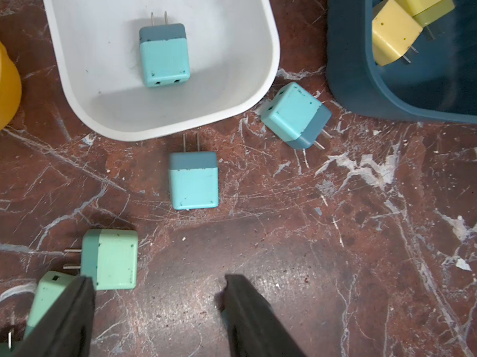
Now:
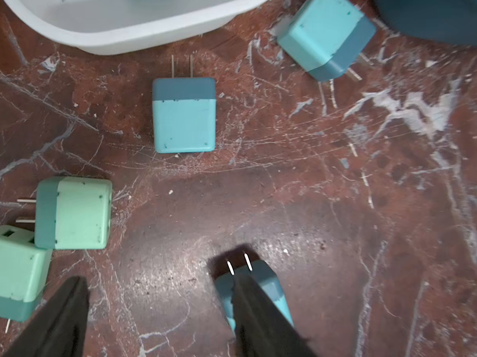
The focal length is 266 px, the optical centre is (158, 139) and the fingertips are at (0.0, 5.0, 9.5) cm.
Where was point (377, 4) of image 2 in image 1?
[332, 91]
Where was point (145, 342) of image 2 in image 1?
out of view
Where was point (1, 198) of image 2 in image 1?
[47, 248]
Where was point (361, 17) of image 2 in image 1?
[319, 105]
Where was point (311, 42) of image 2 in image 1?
[285, 124]
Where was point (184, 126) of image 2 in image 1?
[194, 188]
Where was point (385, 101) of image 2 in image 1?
[345, 162]
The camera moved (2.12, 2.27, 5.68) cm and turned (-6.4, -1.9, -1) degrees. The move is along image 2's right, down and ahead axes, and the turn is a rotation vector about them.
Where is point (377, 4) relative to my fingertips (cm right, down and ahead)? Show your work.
Same point in image 1: (332, 91)
Lens distortion: small
Without the rotation = (332, 91) rotated by (6.4, 1.9, 1) degrees = (351, 61)
Shift in y = 61 - 4 = 57 px
Pixels from centre = 61 - 139 = -78 px
Depth = (focal length * move down - pixels from centre * move ahead) / shift = (266 * 2.27 - (-78) * 5.68) / 57 = (603.82 - (-443.04)) / 57 = 1046.86 / 57 = 18.4 cm
Right of the camera: about 15.2 cm
Down from the camera: about -8.8 cm
Offset = (right, down, depth) - fingertips = (15.2, -8.8, 18.4) - (0.0, 5.0, 9.5) = (15.2, -13.8, 8.9) cm
Would closing now pinch that exact spot? no
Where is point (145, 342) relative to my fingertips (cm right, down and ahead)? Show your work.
Same point in image 1: out of view, so can't triangulate
Depth: about 20.0 cm
Right of the camera: about -1.0 cm
Down from the camera: about 14.4 cm
Offset = (right, down, depth) - fingertips = (-1.0, 14.4, 20.0) - (0.0, 5.0, 9.5) = (-1.0, 9.4, 10.5) cm
Would closing now pinch that exact spot? no
